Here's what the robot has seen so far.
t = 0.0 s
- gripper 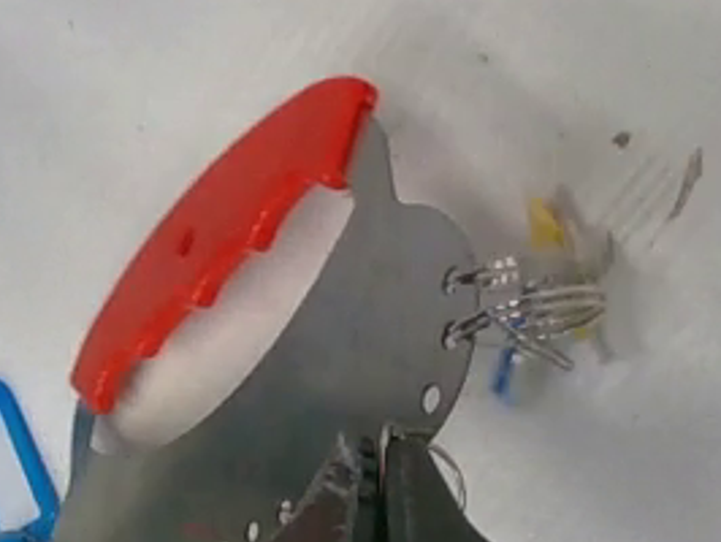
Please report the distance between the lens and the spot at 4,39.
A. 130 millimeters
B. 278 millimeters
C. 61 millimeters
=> B
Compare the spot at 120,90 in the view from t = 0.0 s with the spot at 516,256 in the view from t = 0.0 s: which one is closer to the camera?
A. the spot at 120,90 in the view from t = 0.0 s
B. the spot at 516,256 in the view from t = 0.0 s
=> B
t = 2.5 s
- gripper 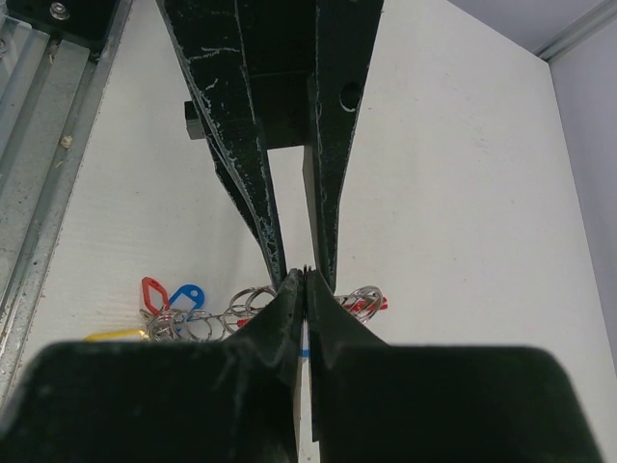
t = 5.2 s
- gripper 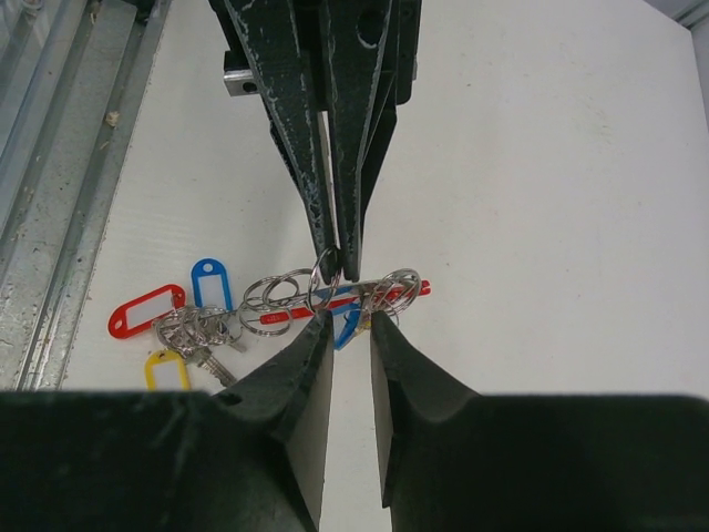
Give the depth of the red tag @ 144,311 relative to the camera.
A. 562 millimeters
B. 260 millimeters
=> B
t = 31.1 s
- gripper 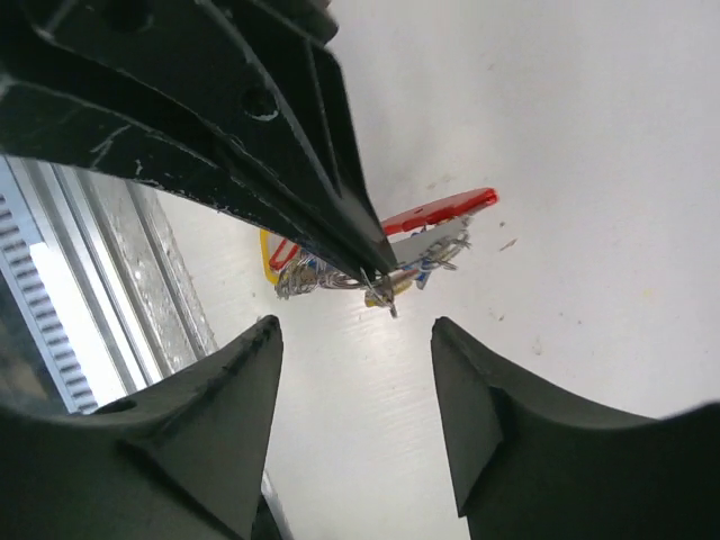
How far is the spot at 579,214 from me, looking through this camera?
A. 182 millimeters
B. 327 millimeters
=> B
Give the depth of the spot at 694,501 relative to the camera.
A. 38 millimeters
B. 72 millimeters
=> A
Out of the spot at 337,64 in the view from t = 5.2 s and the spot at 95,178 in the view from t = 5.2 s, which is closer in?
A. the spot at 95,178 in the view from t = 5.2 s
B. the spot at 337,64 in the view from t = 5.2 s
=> B
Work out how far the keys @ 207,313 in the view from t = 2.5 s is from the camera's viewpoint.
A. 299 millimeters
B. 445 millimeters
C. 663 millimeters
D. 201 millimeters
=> A
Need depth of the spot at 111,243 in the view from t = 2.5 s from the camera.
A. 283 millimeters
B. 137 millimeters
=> A
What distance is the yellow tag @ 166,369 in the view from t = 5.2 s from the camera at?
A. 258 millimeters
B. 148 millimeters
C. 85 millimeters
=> A
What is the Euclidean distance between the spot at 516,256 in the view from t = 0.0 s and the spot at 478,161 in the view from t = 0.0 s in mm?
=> 23 millimeters.
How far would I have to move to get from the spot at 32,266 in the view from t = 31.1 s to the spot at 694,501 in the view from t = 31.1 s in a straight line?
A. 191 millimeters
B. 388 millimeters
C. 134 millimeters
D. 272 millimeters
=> B
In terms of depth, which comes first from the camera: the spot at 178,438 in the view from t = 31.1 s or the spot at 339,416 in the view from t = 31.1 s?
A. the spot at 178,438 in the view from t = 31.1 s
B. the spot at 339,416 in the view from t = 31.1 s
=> A
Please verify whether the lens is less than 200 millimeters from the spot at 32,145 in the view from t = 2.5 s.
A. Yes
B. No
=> B
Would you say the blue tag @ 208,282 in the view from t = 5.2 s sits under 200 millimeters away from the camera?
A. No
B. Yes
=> A
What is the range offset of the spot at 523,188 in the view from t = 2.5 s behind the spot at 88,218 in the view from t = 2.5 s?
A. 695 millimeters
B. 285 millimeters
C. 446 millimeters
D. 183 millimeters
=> B
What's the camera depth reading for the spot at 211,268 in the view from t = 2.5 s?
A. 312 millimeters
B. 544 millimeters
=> A
